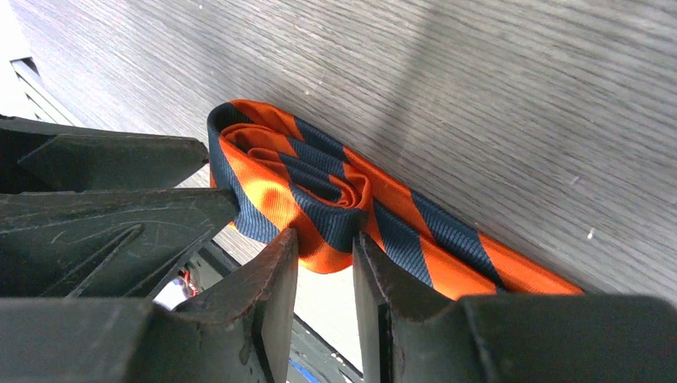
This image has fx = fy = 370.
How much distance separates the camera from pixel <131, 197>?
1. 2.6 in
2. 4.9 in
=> 2. 4.9 in
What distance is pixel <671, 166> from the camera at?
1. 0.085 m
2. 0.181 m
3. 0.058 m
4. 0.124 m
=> 1. 0.085 m
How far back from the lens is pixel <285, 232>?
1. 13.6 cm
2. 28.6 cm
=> 1. 13.6 cm
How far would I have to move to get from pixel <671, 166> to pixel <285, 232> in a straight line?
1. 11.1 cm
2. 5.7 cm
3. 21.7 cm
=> 1. 11.1 cm
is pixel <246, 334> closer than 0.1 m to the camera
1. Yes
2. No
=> 1. Yes
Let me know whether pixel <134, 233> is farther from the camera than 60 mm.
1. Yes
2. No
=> 1. Yes
